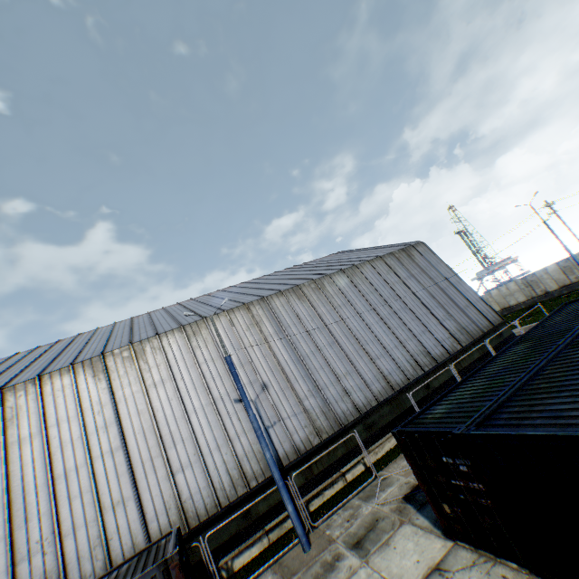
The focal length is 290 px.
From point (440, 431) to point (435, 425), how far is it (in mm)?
773

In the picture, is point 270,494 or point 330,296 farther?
point 330,296

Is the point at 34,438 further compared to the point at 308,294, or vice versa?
the point at 308,294

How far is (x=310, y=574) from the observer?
9.34 metres

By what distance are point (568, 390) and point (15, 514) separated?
19258 millimetres

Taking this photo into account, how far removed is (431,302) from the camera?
23453 mm

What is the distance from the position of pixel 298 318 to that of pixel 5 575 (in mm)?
16845

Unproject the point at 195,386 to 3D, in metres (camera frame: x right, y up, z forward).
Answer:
(-5.18, -5.38, 16.00)

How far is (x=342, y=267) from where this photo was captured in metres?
24.8

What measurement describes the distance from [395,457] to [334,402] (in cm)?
408

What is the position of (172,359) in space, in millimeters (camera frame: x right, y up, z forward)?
(-6728, -4026, 16625)

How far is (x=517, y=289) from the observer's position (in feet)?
124

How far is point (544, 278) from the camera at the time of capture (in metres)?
34.9

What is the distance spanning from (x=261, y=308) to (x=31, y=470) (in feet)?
44.4

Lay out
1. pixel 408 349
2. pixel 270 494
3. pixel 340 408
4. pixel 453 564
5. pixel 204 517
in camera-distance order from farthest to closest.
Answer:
pixel 408 349 → pixel 340 408 → pixel 270 494 → pixel 204 517 → pixel 453 564

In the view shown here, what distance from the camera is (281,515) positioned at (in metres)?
13.2

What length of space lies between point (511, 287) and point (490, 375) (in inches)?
1444

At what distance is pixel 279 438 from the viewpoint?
15.3 m

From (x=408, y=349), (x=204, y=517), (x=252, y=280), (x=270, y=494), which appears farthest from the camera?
(x=252, y=280)

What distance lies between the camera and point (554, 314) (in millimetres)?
13383

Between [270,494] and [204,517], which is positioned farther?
[270,494]

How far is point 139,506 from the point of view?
12500 mm

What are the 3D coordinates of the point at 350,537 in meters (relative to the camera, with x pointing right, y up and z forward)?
(2.14, -8.71, 10.16)
